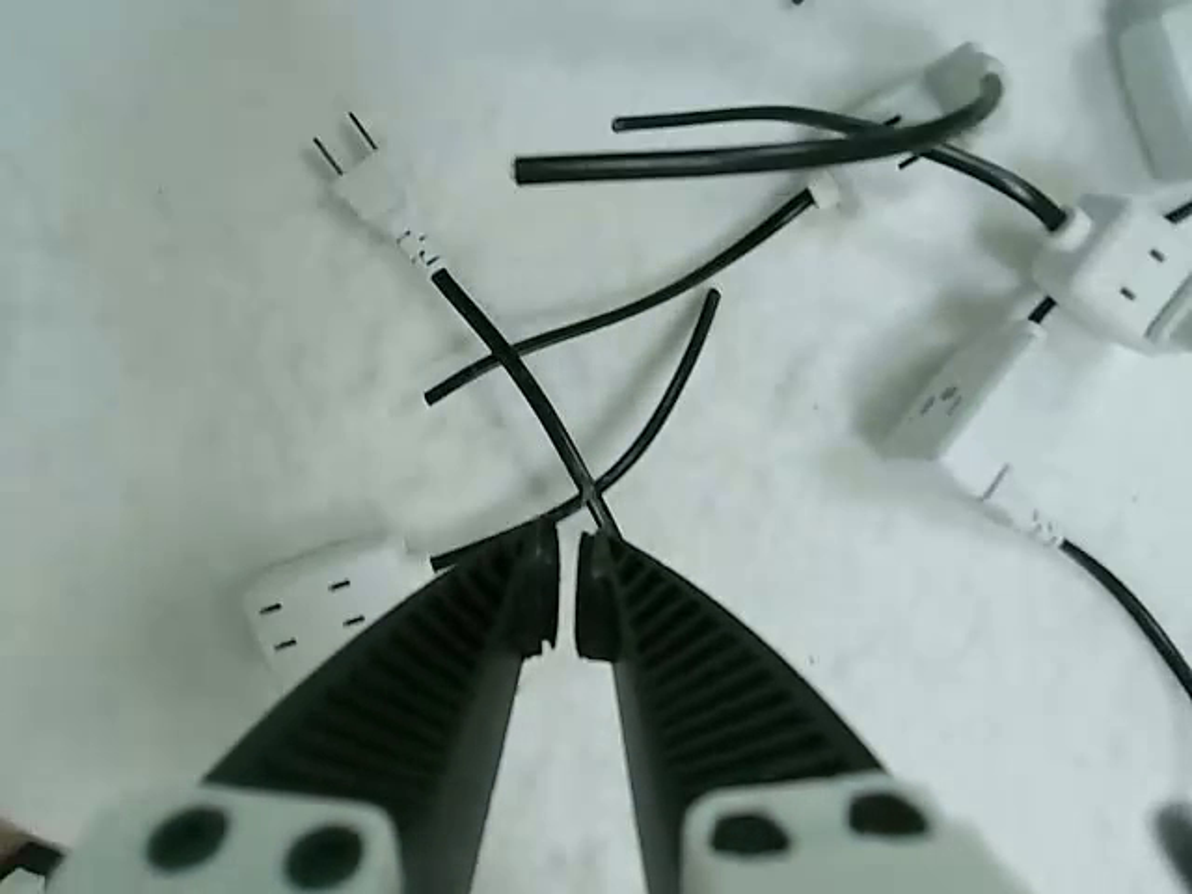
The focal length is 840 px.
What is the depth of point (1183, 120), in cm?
23.7
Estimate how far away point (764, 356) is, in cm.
26.4
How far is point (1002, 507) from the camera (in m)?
0.24
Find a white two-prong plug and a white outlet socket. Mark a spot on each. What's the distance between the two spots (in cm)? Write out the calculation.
White two-prong plug: at (373, 172), depth: about 26.2 cm
White outlet socket: at (319, 609), depth: about 26.5 cm
Difference across the image: about 13.7 cm
Depth difference = 26.5 - 26.2 = 0.3 cm
Distance = sqrt(difference across the image^2 + depth difference^2) = sqrt(13.7^2 + 0.3^2) = 13.7 cm
